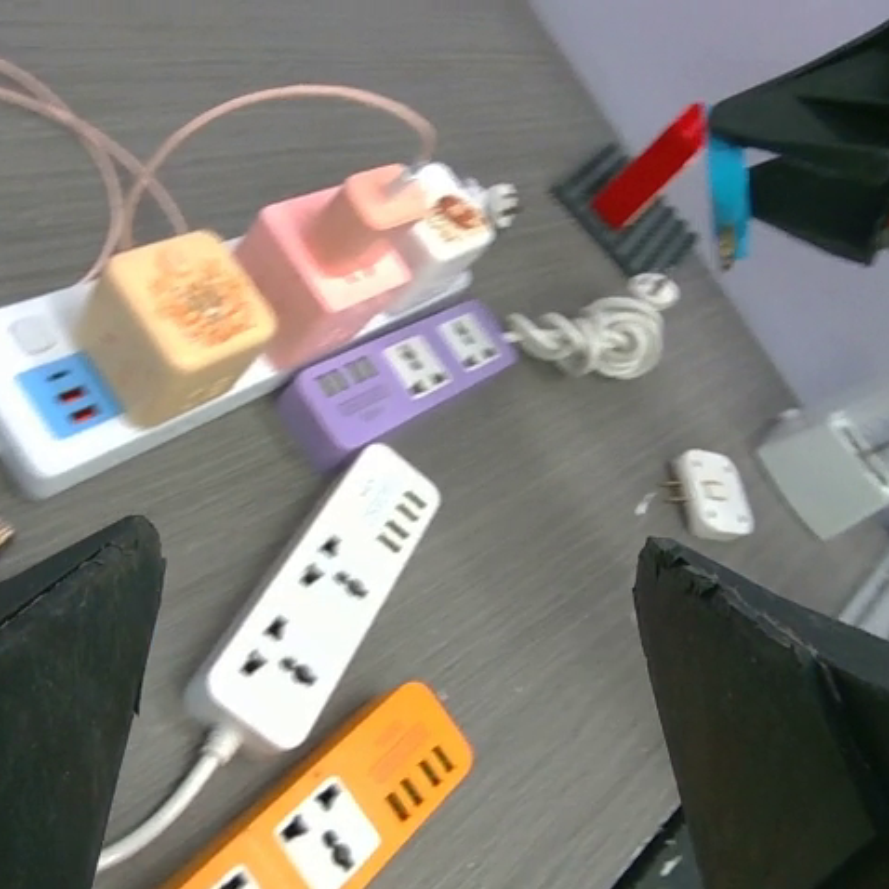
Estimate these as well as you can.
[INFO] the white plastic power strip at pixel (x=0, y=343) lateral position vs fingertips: 17 cm left.
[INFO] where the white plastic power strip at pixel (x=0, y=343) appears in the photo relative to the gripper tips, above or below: Above.
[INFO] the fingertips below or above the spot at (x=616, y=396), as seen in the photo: Below.
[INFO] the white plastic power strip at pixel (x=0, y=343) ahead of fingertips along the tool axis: 17 cm.
